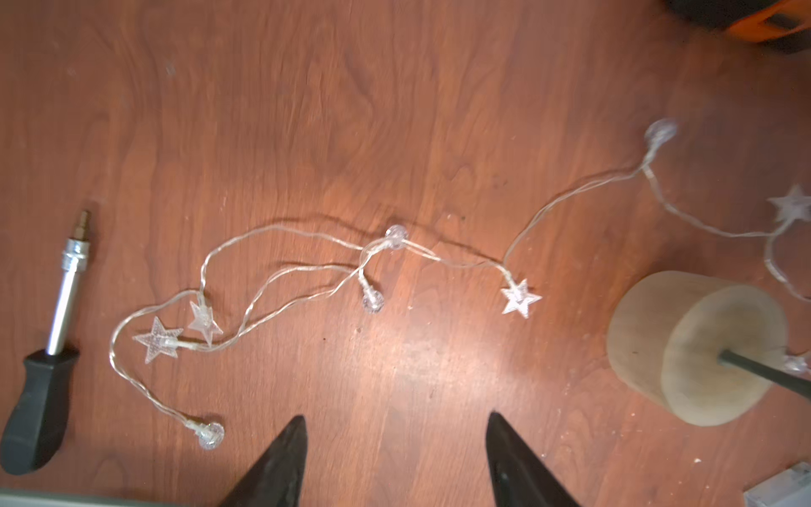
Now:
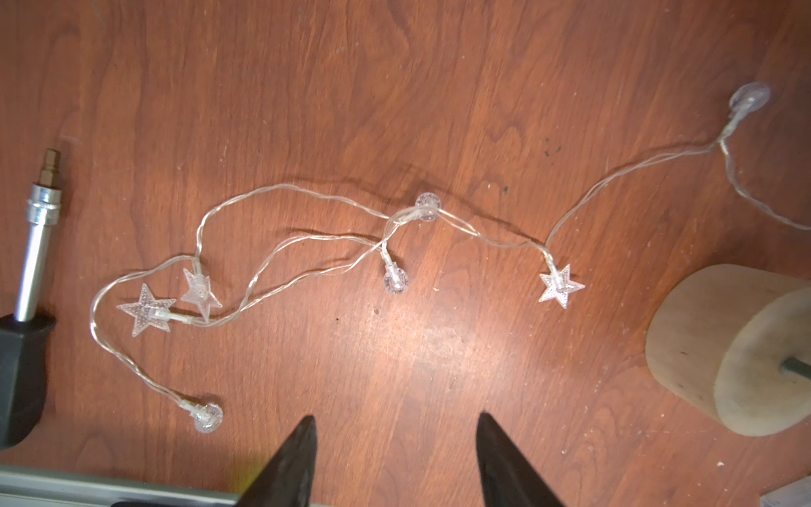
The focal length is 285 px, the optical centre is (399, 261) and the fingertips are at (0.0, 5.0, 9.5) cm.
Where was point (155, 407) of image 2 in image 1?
[163, 429]
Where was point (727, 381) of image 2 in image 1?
[672, 375]
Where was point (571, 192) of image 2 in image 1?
[521, 217]
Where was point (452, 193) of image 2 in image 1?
[418, 223]
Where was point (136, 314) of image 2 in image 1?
[148, 343]
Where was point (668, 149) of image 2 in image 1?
[599, 176]
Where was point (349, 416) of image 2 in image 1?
[339, 429]
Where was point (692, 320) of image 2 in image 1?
[638, 321]
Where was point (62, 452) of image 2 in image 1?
[79, 475]
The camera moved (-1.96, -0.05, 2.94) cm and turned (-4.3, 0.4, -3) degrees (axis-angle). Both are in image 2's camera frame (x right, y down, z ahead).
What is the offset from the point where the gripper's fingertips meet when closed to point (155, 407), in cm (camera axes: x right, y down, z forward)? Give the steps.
Same point in image 1: (163, 429)
Lens distortion: small, but non-square pixels can throw off triangulation
Depth by eye ≈ 19.8 cm
Right of the camera ≈ -17.0 cm
Down from the camera ≈ 9.5 cm
From the fingertips = (right, down, depth) − fingertips = (-17.0, 9.5, 19.8) − (0.0, 5.0, 9.5) = (-17.0, 4.5, 10.3) cm
Between the fingers? no
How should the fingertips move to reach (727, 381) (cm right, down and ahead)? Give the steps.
Same point in image 1: (672, 375)
Lens distortion: small
Corrected for the turn = (672, 375) rotated by (4.3, -0.4, 3) degrees = (655, 364)
Disparity in x = 655 − 727 = -72 px
Pixels from centre = 655 − 399 = 256 px
Depth = (focal length × move right − pixels from centre × move ahead) / disparity = (285 × (-1.96) − 256 × 2.94) / (-72) = (-558.6 − 752.64) / (-72) = -1311.24 / (-72) = 18.2 cm
Right of the camera ≈ 21.1 cm
Down from the camera ≈ 7.2 cm
From the fingertips = (right, down, depth) − fingertips = (21.1, 7.2, 18.2) − (0.0, 5.0, 9.5) = (21.1, 2.2, 8.7) cm
Between the fingers? no
